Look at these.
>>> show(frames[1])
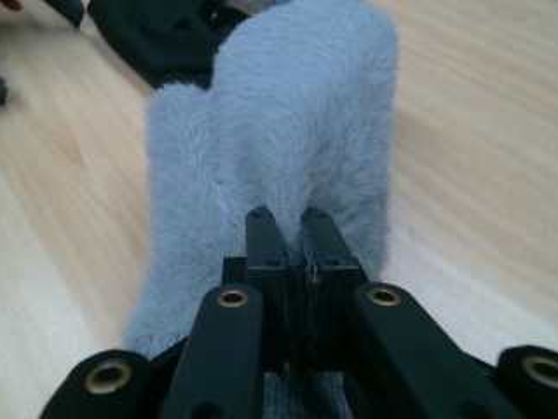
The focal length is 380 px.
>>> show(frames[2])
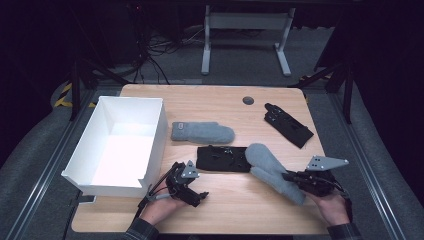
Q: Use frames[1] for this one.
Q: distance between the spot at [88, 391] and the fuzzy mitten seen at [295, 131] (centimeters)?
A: 8.9 cm.
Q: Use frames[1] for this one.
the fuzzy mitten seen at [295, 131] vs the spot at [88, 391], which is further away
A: The fuzzy mitten seen at [295, 131].
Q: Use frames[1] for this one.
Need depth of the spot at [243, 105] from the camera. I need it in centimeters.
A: 13.4 cm.
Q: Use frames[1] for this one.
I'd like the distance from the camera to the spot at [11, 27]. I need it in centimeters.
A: 29.1 cm.
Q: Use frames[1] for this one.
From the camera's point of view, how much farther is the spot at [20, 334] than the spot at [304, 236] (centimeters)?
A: 6.0 cm.
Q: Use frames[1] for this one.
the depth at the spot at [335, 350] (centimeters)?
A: 8.0 cm.
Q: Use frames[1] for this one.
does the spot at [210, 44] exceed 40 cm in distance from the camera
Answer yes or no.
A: No.
